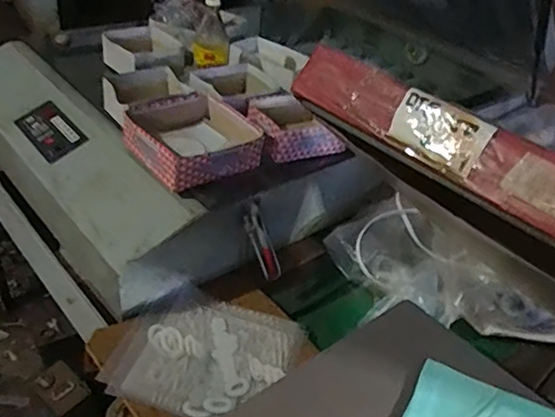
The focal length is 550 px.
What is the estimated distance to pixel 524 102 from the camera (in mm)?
1313

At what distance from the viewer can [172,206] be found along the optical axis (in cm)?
80.9

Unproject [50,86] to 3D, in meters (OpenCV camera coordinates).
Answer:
(-0.456, -0.243, 1.102)

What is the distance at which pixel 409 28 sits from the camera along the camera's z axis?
5.195 ft

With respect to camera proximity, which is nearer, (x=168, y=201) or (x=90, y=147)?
(x=168, y=201)

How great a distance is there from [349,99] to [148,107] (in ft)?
1.95

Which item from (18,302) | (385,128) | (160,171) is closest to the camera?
(385,128)

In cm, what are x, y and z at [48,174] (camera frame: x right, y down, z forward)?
(-39.3, -5.7, 93.4)

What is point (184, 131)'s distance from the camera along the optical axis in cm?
97.9

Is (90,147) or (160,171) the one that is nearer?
(160,171)

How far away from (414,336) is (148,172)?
47.2 centimetres

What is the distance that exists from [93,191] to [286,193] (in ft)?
1.03

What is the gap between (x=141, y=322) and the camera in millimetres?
807

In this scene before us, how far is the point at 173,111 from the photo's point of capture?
0.95 metres

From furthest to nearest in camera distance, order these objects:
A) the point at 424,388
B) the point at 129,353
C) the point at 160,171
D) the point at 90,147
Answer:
the point at 90,147 > the point at 160,171 > the point at 129,353 > the point at 424,388

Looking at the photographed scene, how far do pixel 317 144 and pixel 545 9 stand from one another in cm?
59.4

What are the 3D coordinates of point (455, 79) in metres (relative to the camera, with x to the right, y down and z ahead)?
(0.504, -0.363, 1.594)

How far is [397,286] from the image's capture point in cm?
90.8

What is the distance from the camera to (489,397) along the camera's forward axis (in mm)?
648

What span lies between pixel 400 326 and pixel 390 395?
0.12 meters

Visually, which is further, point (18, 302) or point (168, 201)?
point (18, 302)

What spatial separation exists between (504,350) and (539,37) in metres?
0.71

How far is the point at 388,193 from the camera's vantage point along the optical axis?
3.587 feet
